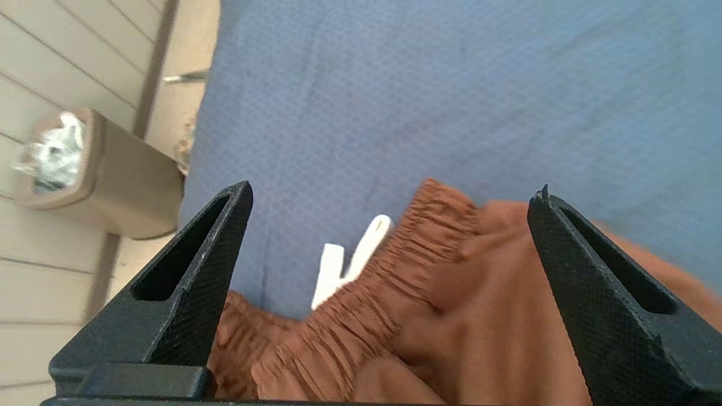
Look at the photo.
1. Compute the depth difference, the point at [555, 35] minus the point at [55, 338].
About -620 millimetres.
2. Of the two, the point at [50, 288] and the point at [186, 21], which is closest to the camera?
The point at [50, 288].
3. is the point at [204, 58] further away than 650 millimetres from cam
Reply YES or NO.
YES.
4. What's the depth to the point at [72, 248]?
About 998 millimetres.
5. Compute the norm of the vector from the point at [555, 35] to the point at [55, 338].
About 1232 millimetres.
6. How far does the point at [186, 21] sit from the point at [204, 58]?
About 250 millimetres.
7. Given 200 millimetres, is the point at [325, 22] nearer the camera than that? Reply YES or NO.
NO.
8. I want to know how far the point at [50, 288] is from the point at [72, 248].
About 114 millimetres.
